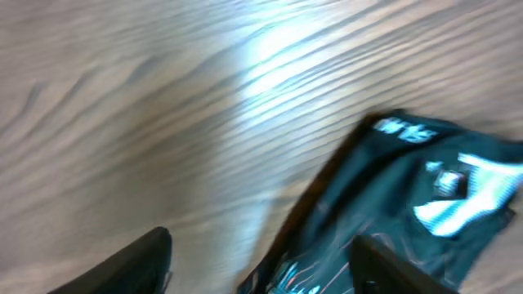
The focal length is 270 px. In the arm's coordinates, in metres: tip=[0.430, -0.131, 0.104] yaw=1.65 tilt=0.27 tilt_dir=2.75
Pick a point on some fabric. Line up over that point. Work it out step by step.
Fabric: at (418, 193)
Where the gripper would land: (243, 161)
Error right in the image ≈ 0.128 m
Error up in the image ≈ -0.020 m
Image right, in the arm's axes = (cos(yaw), sin(yaw)) = (cos(1.65), sin(1.65)) = (-0.079, 0.997)
Image up, in the arm's axes = (-sin(yaw), cos(yaw)) = (-0.997, -0.079)
Move = error right * image right + error up * image up = 0.128 * (-0.079, 0.997) + (-0.020) * (-0.997, -0.079) = (0.010, 0.129) m
Target = tip + move = (0.430, -0.131) + (0.010, 0.129) = (0.440, -0.002) m
Distance to move = sqrt(0.010^2 + 0.129^2) = 0.129 m
Already lined up (within 0.02 m)? 0.129 >= 0.02, so no
